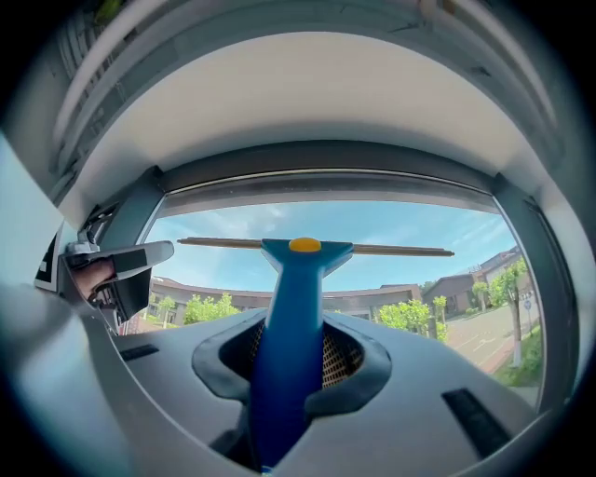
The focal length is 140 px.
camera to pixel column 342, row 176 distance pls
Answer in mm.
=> Approximately 418 mm.
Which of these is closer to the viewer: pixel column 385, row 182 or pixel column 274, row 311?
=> Pixel column 274, row 311.
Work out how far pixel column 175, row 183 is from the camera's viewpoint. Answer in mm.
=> Approximately 434 mm.
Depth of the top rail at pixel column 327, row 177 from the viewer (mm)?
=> Approximately 424 mm.
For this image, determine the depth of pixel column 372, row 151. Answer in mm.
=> Approximately 366 mm.
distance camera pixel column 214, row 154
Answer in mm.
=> Approximately 396 mm.
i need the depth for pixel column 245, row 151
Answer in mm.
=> Approximately 394 mm.
